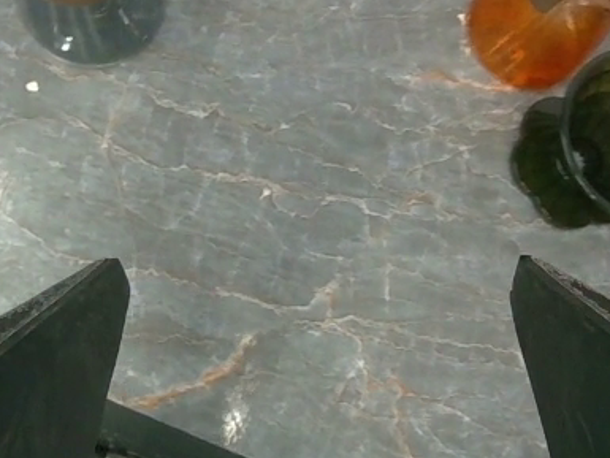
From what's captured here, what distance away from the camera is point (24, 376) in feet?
0.333

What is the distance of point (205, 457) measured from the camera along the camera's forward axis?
1.363ft

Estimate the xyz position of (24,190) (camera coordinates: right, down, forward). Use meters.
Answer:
(-0.169, -0.023, 0.415)

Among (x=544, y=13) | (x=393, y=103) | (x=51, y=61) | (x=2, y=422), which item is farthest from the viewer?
(x=393, y=103)

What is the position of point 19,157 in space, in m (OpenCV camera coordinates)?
(-0.173, -0.044, 0.417)

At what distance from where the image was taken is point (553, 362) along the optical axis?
0.124 meters

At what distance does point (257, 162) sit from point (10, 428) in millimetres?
348

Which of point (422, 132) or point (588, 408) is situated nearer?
point (588, 408)

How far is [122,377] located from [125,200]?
0.349 ft

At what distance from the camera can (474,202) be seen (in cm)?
45.6

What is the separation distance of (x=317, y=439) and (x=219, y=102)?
220 mm

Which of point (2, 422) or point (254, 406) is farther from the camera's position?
point (254, 406)

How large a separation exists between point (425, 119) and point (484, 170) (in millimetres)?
53

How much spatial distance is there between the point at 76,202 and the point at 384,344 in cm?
21.0

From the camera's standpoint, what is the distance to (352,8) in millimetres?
459

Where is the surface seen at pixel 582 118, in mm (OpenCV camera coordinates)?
(183, -73, 440)

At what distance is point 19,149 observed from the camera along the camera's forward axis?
1.370ft

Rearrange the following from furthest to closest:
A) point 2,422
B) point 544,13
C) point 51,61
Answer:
point 51,61, point 544,13, point 2,422

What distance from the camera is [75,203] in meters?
0.419

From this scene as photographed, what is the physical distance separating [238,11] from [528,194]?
0.230 metres

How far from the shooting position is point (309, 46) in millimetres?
451

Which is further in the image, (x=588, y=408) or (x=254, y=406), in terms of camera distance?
(x=254, y=406)

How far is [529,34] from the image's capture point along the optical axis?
41.3 centimetres
